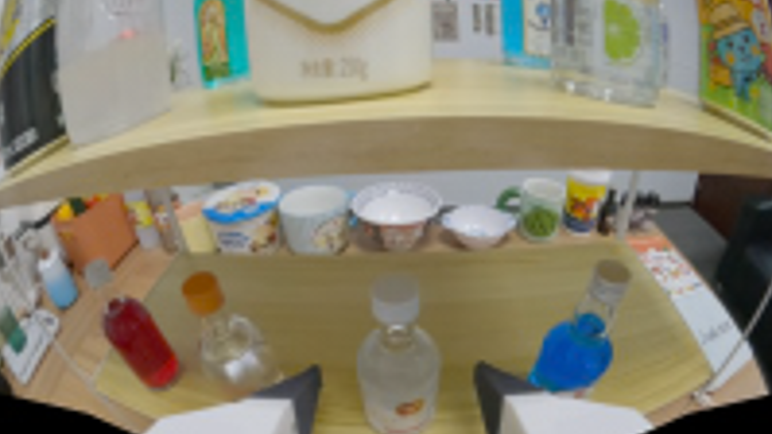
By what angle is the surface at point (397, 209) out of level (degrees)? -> roughly 21°
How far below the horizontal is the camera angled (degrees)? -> roughly 29°
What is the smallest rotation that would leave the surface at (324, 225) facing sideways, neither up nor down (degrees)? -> roughly 5°
